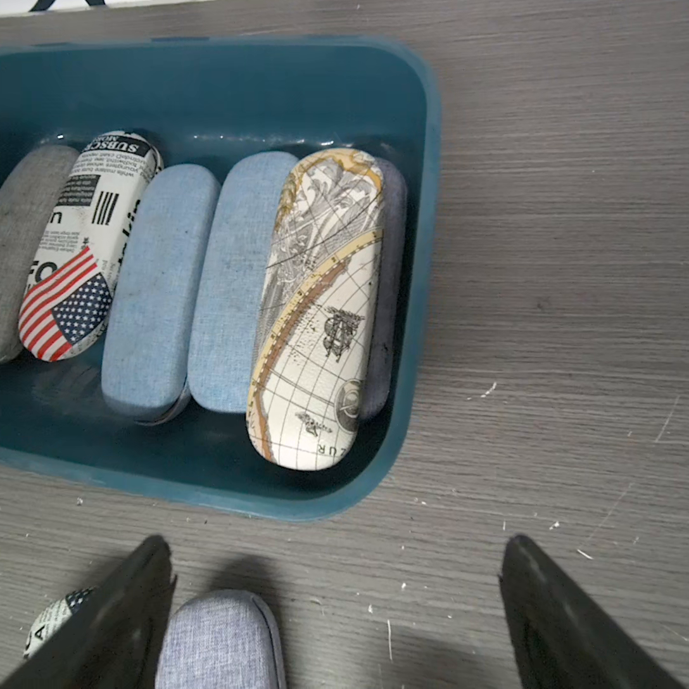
If a gripper carried one of them right in front of its camera, which would leave more of the scene visible, the dark teal storage box at pixel 237,96 or the light blue case at pixel 144,370?
Answer: the light blue case
At the same range, which of the dark teal storage box at pixel 237,96 or the light blue case at pixel 144,370 would return more points to a depth camera?
Answer: the dark teal storage box
Which direction of camera yaw, left or right, would take the light blue case at pixel 144,370 farther from the middle of the image?
Answer: right
